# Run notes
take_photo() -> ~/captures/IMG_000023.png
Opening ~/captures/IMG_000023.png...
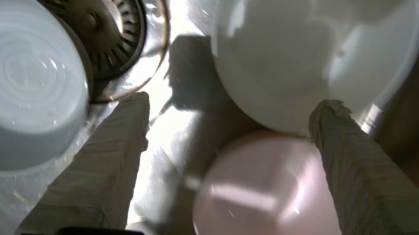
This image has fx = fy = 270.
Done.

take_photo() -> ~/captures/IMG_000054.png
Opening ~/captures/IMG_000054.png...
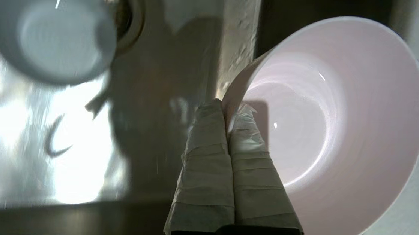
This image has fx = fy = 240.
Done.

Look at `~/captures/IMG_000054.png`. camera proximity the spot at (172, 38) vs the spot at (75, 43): the spot at (75, 43)
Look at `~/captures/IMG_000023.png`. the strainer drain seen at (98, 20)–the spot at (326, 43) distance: 173 millimeters
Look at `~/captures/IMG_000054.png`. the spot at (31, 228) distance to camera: 302 millimeters
